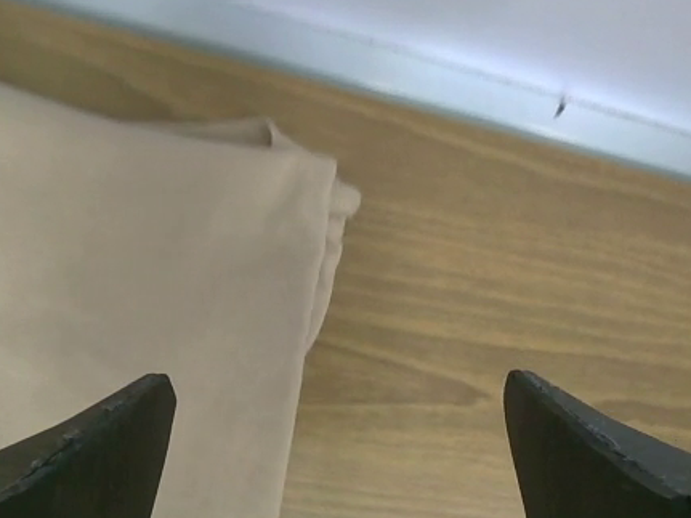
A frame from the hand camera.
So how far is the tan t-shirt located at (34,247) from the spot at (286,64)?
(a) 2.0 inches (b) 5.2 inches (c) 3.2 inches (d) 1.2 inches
(b) 5.2 inches
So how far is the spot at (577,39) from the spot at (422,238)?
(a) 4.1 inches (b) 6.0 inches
(a) 4.1 inches
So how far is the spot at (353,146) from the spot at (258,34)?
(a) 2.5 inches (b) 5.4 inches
(a) 2.5 inches
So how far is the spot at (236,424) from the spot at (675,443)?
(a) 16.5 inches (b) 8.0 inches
(b) 8.0 inches
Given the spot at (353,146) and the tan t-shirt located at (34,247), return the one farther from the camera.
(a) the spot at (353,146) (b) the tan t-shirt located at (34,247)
(a) the spot at (353,146)
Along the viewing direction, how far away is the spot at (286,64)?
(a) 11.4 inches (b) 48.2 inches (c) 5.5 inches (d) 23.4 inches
(a) 11.4 inches
